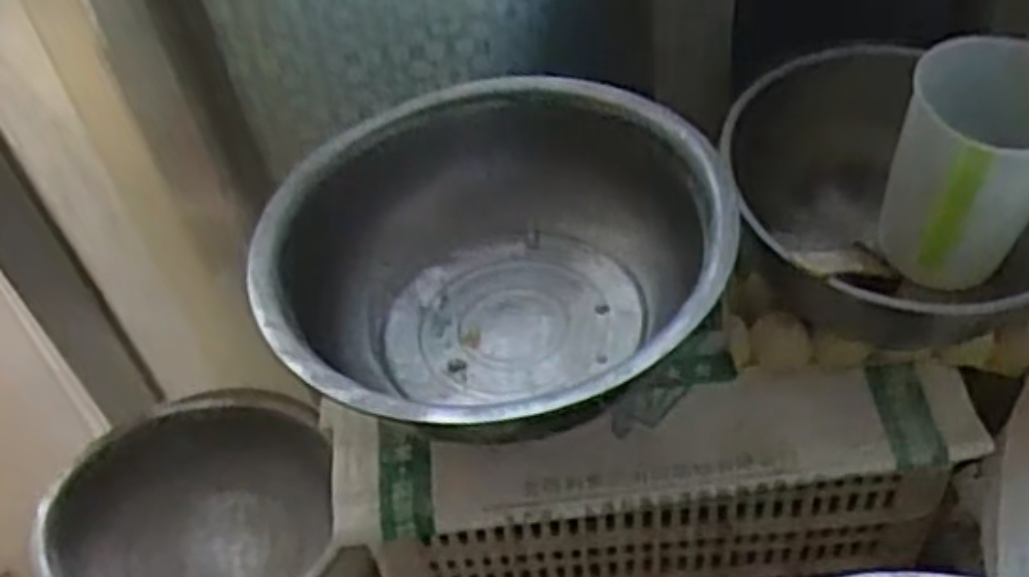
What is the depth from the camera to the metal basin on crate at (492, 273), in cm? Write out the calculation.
Opposite edges: (249, 252), (738, 252)
Actual size across the view ≈ 36.0 cm
Size in the image = 738 - 249 = 489 px
Focal length ≈ 1110 px
Depth = focal length × actual size / size in the image = 1110 × 36.0 / 489 = 81.7 cm
